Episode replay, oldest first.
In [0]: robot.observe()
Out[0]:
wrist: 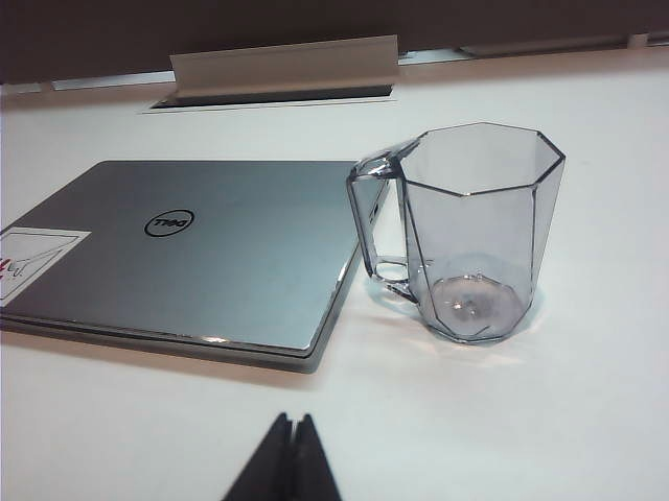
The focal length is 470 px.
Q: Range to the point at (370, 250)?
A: Around 292 mm.
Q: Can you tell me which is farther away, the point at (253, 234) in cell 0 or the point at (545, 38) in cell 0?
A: The point at (545, 38) in cell 0.
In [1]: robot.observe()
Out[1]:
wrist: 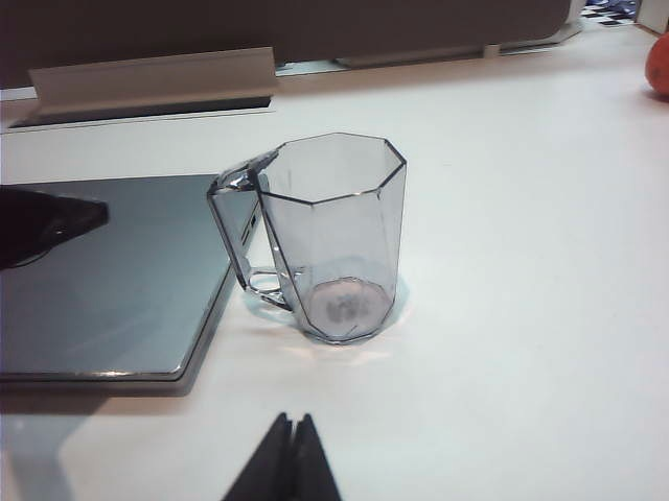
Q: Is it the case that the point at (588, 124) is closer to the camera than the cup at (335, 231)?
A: No.
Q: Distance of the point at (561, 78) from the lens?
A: Around 614 mm.
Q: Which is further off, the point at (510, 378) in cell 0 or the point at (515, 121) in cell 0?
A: The point at (515, 121) in cell 0.
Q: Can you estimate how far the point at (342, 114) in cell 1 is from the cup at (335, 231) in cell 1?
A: Around 392 mm.
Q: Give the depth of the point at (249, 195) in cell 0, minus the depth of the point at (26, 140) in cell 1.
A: -207 mm.
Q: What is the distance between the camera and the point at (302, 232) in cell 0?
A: Around 354 mm.
